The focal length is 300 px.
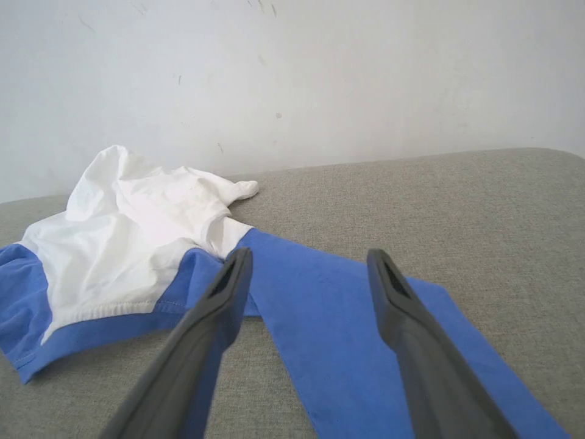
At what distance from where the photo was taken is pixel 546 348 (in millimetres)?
180

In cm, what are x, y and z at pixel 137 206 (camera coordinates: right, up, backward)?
(-17.8, 1.5, -35.4)

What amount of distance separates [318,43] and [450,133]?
0.865 feet

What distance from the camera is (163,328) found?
0.755ft

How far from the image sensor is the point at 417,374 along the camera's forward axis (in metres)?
0.066

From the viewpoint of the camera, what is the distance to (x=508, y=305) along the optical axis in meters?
0.207

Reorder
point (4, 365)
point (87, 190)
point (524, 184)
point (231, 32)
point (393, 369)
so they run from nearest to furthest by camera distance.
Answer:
point (393, 369)
point (4, 365)
point (524, 184)
point (87, 190)
point (231, 32)

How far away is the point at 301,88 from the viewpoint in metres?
0.489

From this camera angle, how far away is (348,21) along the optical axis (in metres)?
0.420

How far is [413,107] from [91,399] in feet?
1.743

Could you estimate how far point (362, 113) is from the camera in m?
0.500

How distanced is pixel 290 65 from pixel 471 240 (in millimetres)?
372

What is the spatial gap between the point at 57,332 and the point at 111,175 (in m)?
0.257

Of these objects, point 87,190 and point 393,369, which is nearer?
point 393,369

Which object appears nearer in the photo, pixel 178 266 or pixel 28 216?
pixel 178 266

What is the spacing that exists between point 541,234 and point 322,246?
0.200 meters

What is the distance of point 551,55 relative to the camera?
1.318 feet

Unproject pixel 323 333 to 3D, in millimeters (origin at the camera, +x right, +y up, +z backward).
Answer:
(21, -78, -206)

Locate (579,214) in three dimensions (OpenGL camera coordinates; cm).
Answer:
(28.1, 0.5, -27.3)

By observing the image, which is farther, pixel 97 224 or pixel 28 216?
pixel 28 216

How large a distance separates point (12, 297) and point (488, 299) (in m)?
0.421

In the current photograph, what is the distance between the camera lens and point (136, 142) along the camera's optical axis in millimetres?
599

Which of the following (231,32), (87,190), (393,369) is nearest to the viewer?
(393,369)
